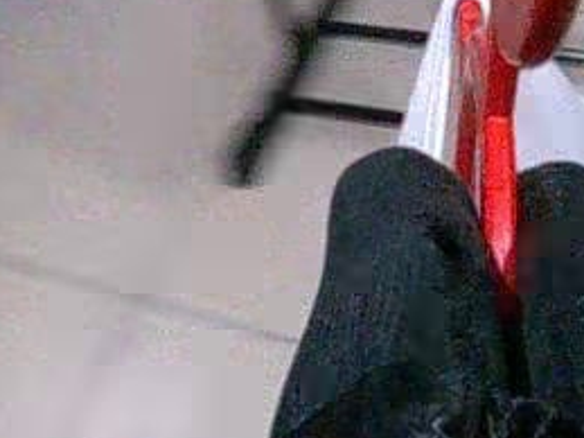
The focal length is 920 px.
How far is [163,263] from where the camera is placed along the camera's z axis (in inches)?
38.98

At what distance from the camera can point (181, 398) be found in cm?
90.5

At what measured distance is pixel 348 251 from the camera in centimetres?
7.5

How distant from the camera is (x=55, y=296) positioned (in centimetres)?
99.5

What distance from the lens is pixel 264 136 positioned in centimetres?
104.0

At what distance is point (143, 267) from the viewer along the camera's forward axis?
3.254ft

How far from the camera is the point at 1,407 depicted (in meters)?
0.94

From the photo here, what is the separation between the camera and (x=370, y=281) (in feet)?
0.23

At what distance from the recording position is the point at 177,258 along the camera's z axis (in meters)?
0.99

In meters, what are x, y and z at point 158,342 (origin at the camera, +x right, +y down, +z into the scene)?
(-0.127, 0.119, 0.941)

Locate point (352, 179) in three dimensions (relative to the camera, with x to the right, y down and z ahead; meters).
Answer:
(0.006, -0.004, 0.086)
